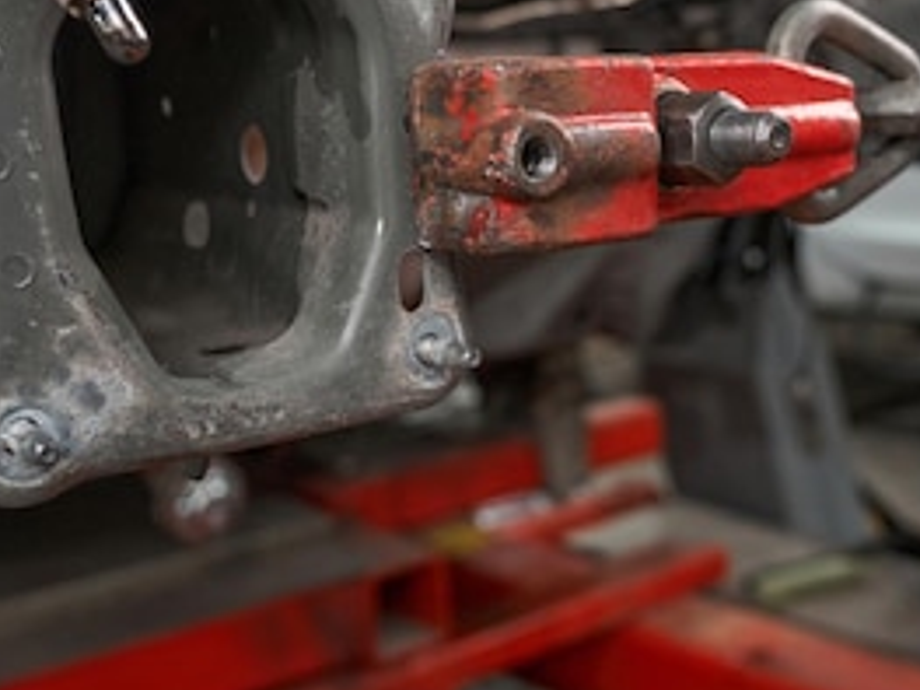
Please report how much more distance separates the camera from the spot at pixel (124, 180) than from the red clamp tool located at (617, 145). Use cm.
=> roughly 20.1 cm
What's the camera depth reading for the metal bolt located at (718, 138)? Use cm.
=> roughly 48.3 cm
The metal bolt located at (718, 138) and the red clamp tool located at (617, 145): distance? Use cm.
=> roughly 3.3 cm
Estimate how far from the lens the spot at pixel (334, 197) is. Use cm.
=> roughly 52.8 cm
Depth reading at the spot at pixel (365, 15)? Use cm.
=> roughly 50.3 cm
How far would I have to move to get from the spot at pixel (365, 15) to the spot at pixel (334, 197) in a straight line? Use cm.
=> roughly 6.2 cm
